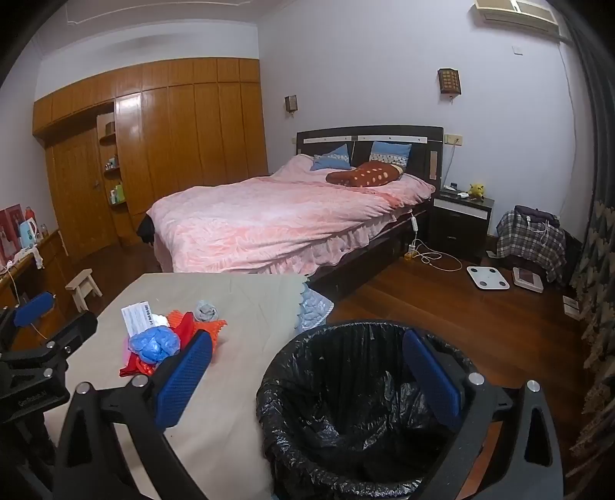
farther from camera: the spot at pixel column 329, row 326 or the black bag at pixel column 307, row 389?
The spot at pixel column 329, row 326
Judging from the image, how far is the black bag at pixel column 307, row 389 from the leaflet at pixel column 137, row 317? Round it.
0.34 m
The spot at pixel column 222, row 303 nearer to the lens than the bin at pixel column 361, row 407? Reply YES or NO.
NO
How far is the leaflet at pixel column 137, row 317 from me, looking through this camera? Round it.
0.35 m
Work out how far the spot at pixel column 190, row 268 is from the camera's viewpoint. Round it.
0.75 m
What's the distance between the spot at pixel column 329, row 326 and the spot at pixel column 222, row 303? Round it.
0.26 m
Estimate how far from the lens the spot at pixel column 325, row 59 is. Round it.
2.10 m
